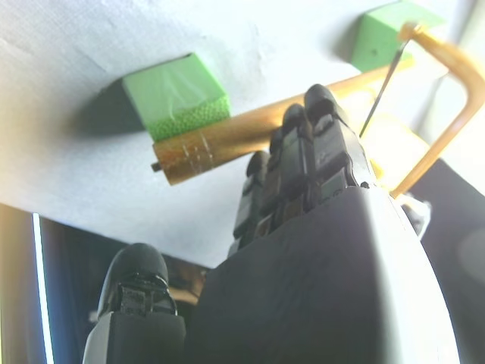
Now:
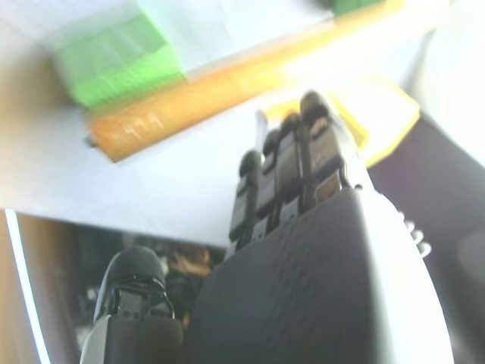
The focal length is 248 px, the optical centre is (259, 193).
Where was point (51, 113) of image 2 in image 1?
[109, 137]
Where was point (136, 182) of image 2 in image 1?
[166, 203]
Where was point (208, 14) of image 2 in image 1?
[251, 66]
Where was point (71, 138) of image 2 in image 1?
[120, 159]
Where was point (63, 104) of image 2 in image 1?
[121, 130]
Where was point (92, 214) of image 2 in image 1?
[121, 230]
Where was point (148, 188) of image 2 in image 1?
[175, 210]
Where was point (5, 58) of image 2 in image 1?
[84, 89]
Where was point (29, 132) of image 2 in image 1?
[87, 151]
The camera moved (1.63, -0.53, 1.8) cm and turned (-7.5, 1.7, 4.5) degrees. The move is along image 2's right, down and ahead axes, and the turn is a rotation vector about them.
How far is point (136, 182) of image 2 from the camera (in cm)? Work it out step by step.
Same point in image 1: (166, 203)
Lens distortion: small
Corrected for the turn = (166, 203) rotated by (7.5, -1.7, -4.5) degrees = (157, 178)
Disparity in x = 157 - 136 = 21 px
Pixels from centre = 157 - 259 = -102 px
Depth = (focal length * move right - pixels from centre * move ahead) / disparity = (248 * 1.63 - (-102) * 1.8) / 21 = (404.24 - (-183.6)) / 21 = 587.84 / 21 = 28.0 cm
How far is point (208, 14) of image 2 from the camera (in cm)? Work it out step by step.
Same point in image 1: (251, 66)
Lens distortion: small
Corrected for the turn = (251, 66) rotated by (7.5, -1.7, -4.5) degrees = (231, 23)
Disparity in x = 231 - 208 = 23 px
Pixels from centre = 231 - 259 = -28 px
Depth = (focal length * move right - pixels from centre * move ahead) / disparity = (248 * 1.63 - (-28) * 1.8) / 23 = (404.24 - (-50.4)) / 23 = 454.64 / 23 = 19.8 cm
